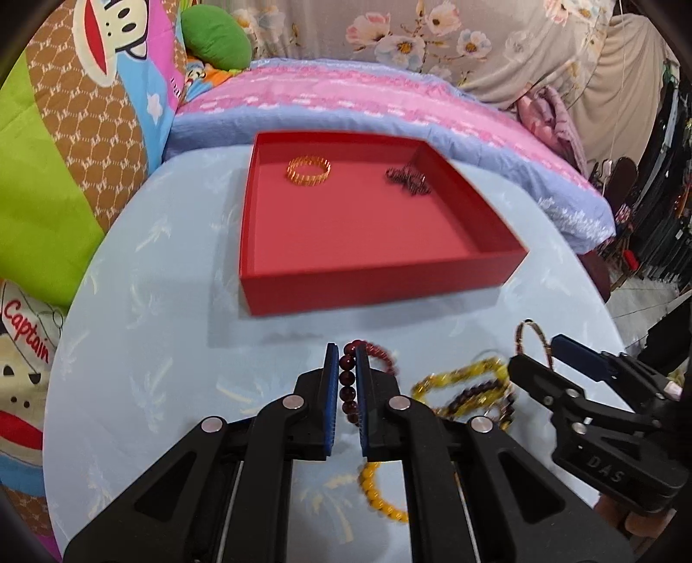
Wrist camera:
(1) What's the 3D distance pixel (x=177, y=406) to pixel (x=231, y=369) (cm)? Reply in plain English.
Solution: ~4.9 centimeters
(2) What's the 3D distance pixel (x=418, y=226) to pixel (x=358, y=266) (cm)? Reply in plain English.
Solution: ~14.4 centimeters
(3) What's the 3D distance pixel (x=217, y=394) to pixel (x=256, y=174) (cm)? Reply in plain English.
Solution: ~24.3 centimeters
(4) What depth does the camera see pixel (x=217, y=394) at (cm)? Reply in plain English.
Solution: I'd estimate 14.8 centimeters.
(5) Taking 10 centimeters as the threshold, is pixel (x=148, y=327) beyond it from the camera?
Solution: Yes.
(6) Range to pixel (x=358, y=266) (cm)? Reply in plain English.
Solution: Roughly 16.3 centimeters.
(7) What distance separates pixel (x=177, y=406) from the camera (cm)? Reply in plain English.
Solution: I'd estimate 13.6 centimeters.
